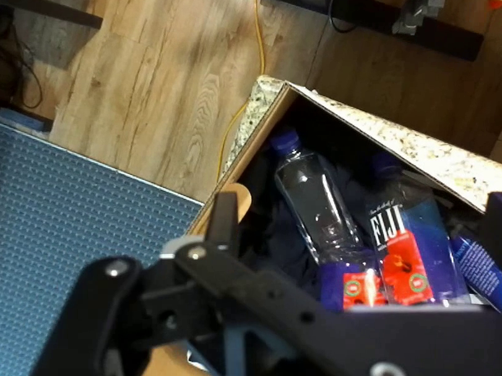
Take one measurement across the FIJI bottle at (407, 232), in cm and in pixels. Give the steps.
Physical span ≈ 6.9 cm
Opposite edges: (376, 244), (441, 221)
Span in the image = sqrt((441 - 376)^2 + (244 - 221)^2) = 69 px
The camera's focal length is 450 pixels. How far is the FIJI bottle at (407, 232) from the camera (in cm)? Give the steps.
Depth = focal length * physical span / span in the image = 450 * 6.9 / 69 = 45.0 cm
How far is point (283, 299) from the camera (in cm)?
9.1
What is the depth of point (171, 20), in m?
1.487
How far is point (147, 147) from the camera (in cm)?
157.1
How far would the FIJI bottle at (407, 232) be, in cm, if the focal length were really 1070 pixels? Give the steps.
Depth = focal length * physical span / span in the image = 1070 * 6.9 / 69 = 107.0 cm
